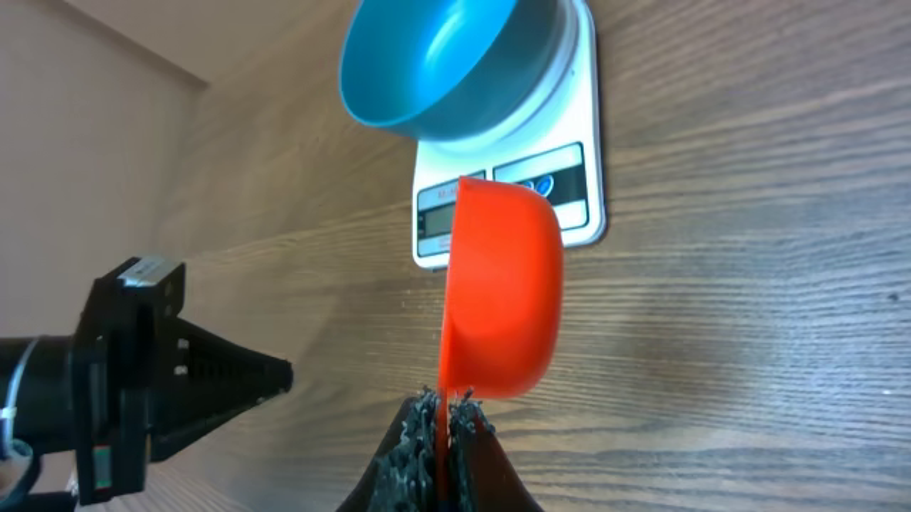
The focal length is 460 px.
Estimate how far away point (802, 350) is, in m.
0.205
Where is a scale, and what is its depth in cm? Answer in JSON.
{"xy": [535, 151], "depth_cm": 30.7}
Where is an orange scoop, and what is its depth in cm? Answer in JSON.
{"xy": [504, 279], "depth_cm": 10.6}
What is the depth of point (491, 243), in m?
0.109
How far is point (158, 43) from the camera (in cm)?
80.1
